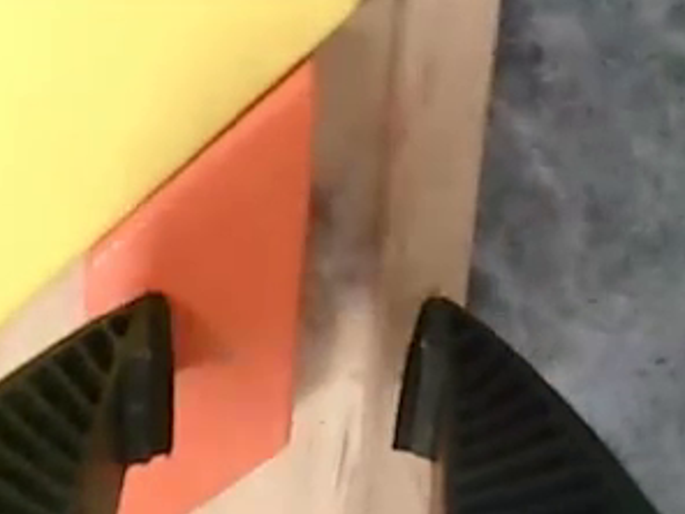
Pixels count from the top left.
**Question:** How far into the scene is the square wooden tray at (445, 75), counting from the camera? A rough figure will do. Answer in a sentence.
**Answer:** The camera is 12 cm from the square wooden tray at (445, 75).

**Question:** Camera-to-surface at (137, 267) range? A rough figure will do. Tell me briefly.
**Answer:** 13 cm or so.

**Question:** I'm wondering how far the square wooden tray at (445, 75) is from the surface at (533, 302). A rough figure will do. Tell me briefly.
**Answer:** Somewhere around 4 cm.

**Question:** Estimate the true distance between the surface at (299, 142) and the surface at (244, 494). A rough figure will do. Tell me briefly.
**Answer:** It's about 6 cm.

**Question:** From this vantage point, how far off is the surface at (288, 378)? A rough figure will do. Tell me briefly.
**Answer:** Depth: 14 cm.

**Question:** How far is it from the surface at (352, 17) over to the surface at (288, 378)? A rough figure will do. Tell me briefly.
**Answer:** Best guess: 5 cm.

